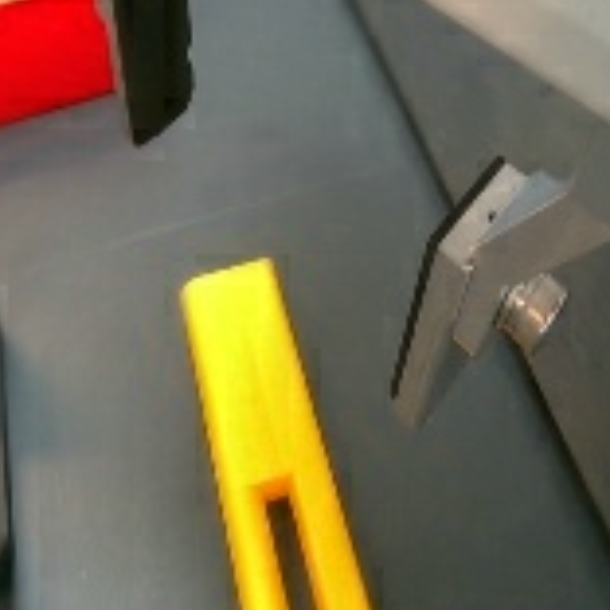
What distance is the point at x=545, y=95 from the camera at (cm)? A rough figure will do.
It's about 27 centimeters away.
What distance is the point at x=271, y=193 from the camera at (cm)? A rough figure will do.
It's about 30 centimeters away.
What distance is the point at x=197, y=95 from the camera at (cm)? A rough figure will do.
It's about 33 centimeters away.
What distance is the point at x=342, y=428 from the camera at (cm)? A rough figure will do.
It's about 24 centimeters away.
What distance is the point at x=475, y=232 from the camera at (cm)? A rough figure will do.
It's about 12 centimeters away.
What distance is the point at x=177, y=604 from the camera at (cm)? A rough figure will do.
It's about 20 centimeters away.
